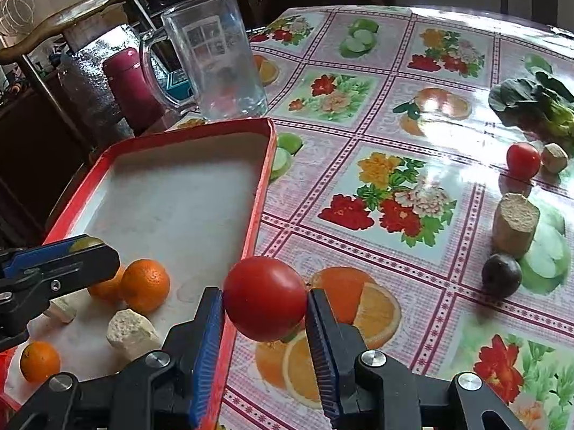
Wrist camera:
[request] Pick the item nearer the photo's left edge: the green fruit located at (290, 141) or the beige cut chunk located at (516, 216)?
[reply] The green fruit.
[request] Would the lens need a shorter focus distance for the red tomato located at (263, 291) than for the beige cut chunk?
[reply] Yes.
[request] If the beige cut chunk were pushed to the left in the image, would it end up nearer the photo's centre?
[reply] Yes.
[request] If an ultrasonic sensor beside the lens pinged both, which echo would return last: the beige cut chunk or the red tomato located at (263, 291)?
[reply] The beige cut chunk.
[request] To retreat from the red-rimmed white tray located at (180, 197), should a gripper at the image's centre head left or right in the picture?
[reply] Right.
